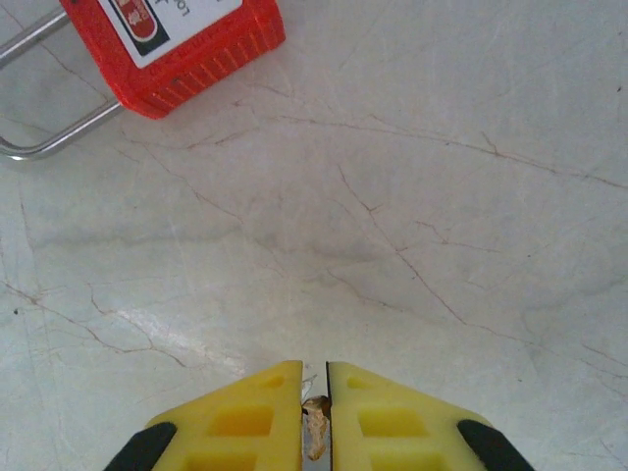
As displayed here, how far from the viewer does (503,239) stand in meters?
0.113

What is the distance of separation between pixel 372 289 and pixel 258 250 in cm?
3.6

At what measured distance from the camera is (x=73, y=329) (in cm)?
12.2

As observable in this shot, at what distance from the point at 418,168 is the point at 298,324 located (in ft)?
0.193

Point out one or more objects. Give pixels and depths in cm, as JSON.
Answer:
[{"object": "pale veined worktop", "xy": [442, 195], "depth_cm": 11.3}]

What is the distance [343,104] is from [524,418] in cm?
11.1

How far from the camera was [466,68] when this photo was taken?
10.8 cm

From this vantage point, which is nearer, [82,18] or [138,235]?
[82,18]

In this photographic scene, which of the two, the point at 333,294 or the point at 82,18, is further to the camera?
the point at 333,294

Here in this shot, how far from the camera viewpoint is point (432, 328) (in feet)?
0.385

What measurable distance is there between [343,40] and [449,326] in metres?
0.090

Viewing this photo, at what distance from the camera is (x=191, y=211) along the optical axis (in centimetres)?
11.6

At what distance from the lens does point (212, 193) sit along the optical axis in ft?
0.378

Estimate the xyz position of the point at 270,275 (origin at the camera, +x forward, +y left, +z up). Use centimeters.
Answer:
(11.7, 1.2, -1.2)

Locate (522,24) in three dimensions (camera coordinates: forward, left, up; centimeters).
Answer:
(10.6, -5.9, 5.9)

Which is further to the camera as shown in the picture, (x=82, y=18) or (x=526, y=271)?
(x=526, y=271)

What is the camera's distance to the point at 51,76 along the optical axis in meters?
0.113

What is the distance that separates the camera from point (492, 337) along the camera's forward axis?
0.383 feet
